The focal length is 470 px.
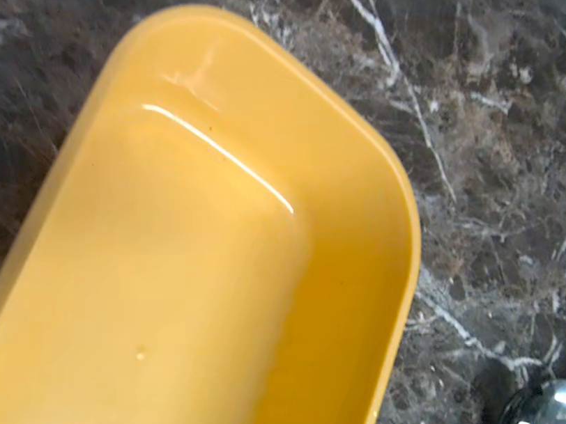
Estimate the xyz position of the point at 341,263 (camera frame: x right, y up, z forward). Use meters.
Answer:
(0.026, -0.025, 0.256)

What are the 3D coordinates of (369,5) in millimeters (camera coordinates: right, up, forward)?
(48, 121, 344)

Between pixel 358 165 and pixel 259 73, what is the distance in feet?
0.204

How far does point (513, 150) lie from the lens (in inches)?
16.87

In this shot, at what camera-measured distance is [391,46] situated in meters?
0.354

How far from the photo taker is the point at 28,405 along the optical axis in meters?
0.175

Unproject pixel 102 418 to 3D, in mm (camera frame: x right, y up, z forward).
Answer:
(-80, -89, 196)

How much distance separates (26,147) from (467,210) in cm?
30.6

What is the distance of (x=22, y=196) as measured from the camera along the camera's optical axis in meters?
0.187

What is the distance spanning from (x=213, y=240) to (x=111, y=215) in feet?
0.182

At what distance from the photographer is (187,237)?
232 mm

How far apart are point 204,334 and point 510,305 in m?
0.264

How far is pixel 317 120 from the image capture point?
230 mm

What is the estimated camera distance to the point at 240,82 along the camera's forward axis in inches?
8.65

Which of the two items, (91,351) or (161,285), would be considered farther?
(161,285)

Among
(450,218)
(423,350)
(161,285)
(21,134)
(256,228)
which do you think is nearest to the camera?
(21,134)

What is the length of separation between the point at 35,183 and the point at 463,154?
0.989 feet

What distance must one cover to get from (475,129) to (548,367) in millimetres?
182

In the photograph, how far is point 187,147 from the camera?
237mm

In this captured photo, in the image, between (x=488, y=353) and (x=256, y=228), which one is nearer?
(x=256, y=228)

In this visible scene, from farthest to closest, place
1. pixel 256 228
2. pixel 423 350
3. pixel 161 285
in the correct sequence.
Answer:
1. pixel 423 350
2. pixel 256 228
3. pixel 161 285

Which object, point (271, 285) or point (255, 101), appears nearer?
point (255, 101)

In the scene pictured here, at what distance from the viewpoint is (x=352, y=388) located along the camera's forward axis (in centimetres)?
22.0
